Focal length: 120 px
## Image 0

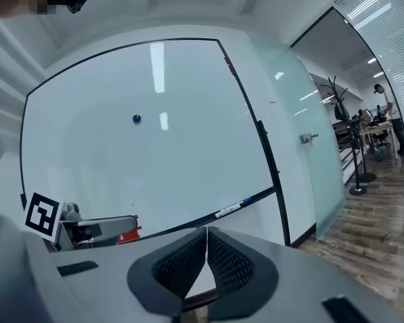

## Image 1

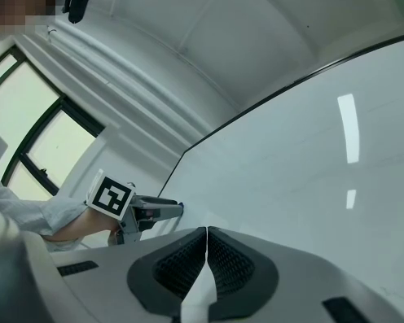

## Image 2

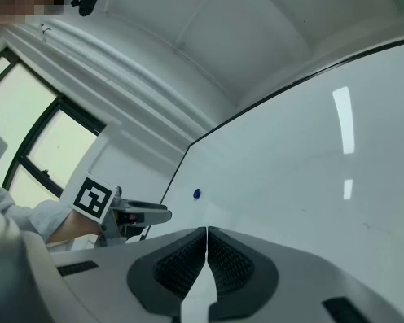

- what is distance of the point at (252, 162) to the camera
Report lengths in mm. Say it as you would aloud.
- two hundred forty-six millimetres
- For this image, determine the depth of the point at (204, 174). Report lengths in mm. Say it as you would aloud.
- three hundred eighty-seven millimetres
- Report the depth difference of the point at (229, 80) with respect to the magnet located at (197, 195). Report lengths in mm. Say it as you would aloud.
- one thousand three hundred forty-eight millimetres
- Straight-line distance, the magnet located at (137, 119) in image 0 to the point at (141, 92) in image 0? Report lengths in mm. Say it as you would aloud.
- one hundred twenty-six millimetres
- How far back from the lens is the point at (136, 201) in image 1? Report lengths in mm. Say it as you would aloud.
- two hundred twenty millimetres
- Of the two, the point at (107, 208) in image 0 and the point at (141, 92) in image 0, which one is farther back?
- the point at (141, 92) in image 0
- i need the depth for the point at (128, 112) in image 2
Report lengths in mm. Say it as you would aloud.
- one thousand one hundred thirty-seven millimetres
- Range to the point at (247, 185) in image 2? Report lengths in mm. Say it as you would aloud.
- two hundred nineteen millimetres
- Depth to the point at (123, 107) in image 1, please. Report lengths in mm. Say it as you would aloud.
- one thousand one hundred fourteen millimetres
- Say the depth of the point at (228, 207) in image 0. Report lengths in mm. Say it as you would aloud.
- four hundred forty-two millimetres
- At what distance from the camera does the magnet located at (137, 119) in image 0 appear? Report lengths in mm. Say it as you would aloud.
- four hundred twenty-three millimetres
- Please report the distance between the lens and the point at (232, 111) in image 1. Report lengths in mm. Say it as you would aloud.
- one thousand eight hundred forty-five millimetres
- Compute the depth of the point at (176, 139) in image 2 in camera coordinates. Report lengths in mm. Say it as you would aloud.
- one thousand three hundred fifty-six millimetres
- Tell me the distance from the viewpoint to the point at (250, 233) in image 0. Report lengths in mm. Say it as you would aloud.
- seven hundred sixty-eight millimetres
